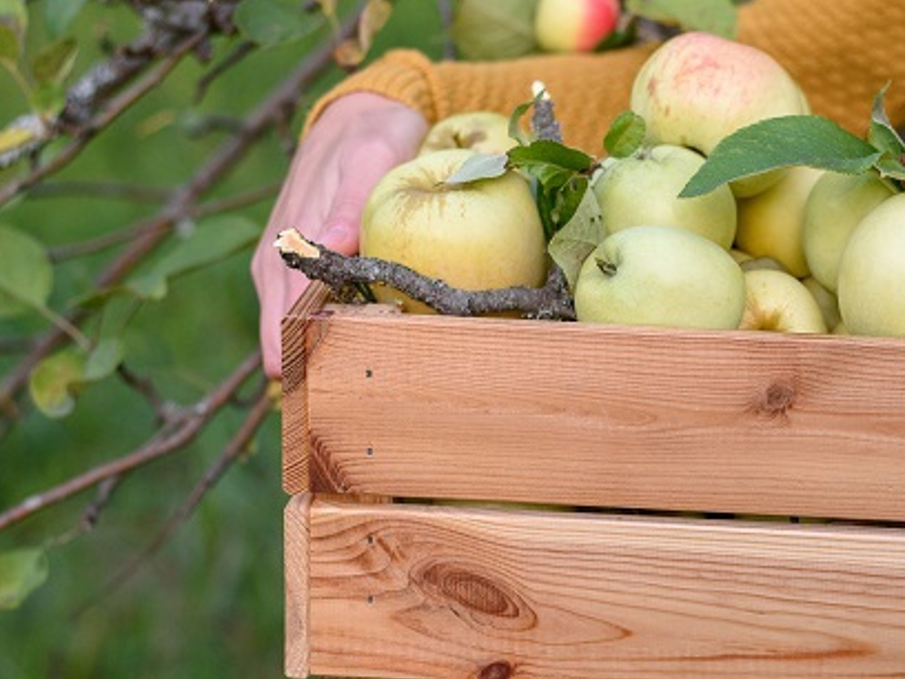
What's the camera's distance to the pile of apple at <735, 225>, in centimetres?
Close to 119.9 centimetres.
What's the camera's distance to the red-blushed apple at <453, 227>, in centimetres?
Close to 110.7 centimetres.
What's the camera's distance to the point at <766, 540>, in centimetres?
Close to 106.5 centimetres.
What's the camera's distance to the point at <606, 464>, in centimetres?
Close to 106.1 centimetres.
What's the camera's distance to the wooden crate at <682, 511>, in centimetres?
Close to 108.7 centimetres.
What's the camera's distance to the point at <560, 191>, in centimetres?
Close to 114.1 centimetres.
